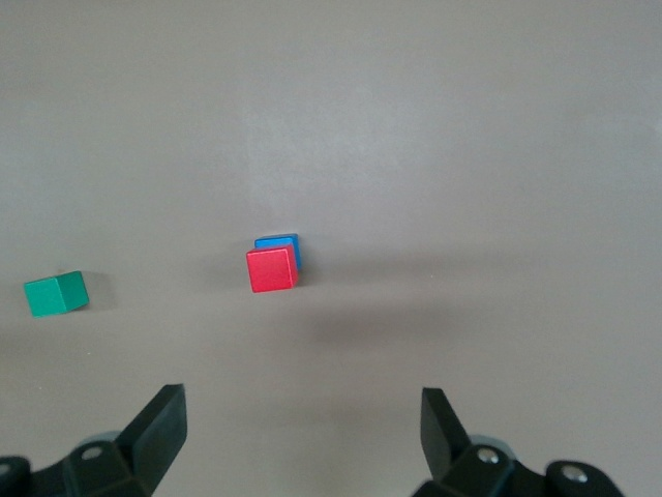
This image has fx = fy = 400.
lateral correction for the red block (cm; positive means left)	+5.7
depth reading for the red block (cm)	46.4
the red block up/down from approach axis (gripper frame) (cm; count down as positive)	-0.8
